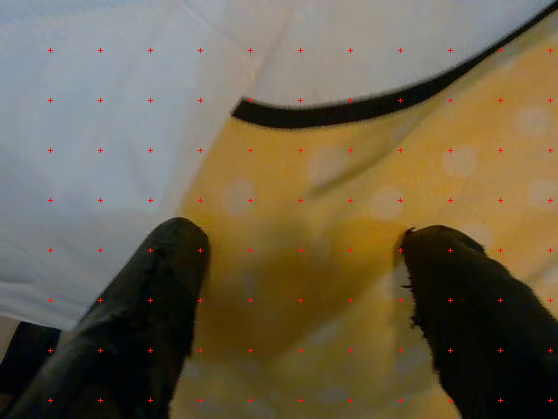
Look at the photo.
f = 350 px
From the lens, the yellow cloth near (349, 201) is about 0.104m away.
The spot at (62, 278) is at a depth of 0.127m.
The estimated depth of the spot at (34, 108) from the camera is 0.111m.
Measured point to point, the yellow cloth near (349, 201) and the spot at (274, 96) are 0.037m apart.
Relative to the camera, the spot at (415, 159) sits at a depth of 0.102m.
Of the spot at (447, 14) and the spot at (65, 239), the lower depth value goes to the spot at (447, 14).
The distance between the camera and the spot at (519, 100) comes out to 0.102m.
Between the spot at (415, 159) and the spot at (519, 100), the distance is 0.034m.
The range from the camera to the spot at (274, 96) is 0.102m.
